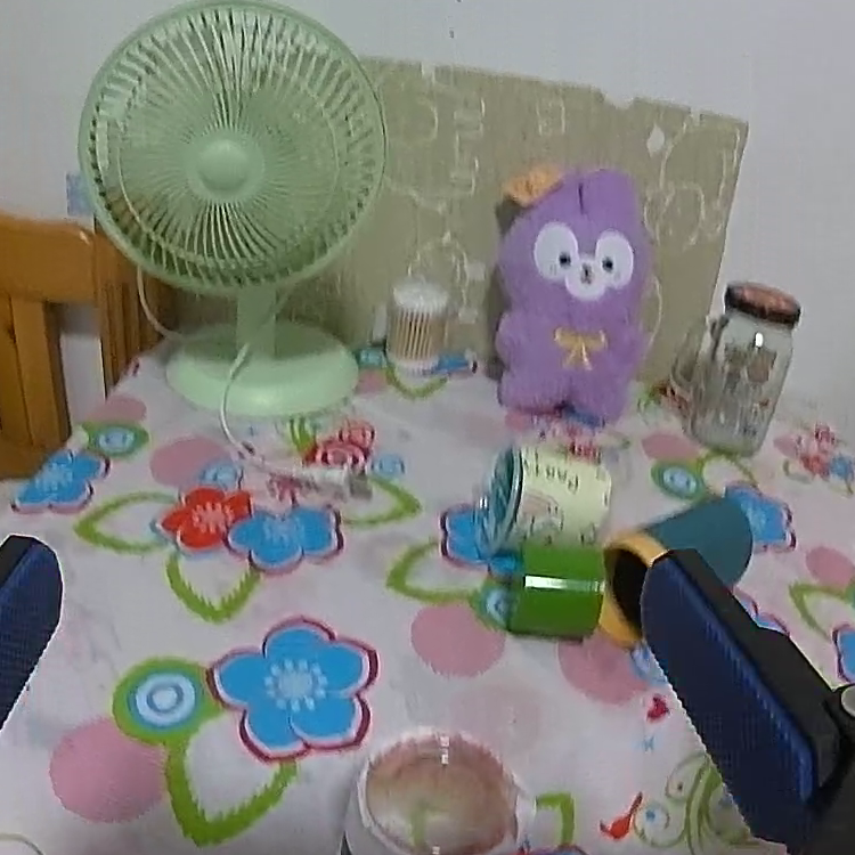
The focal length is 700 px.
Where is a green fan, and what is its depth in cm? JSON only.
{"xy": [228, 130], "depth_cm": 44.0}
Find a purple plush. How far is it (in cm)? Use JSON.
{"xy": [577, 253], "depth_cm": 58.3}
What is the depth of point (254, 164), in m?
0.45
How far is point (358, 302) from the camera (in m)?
0.71
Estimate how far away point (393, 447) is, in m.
0.55
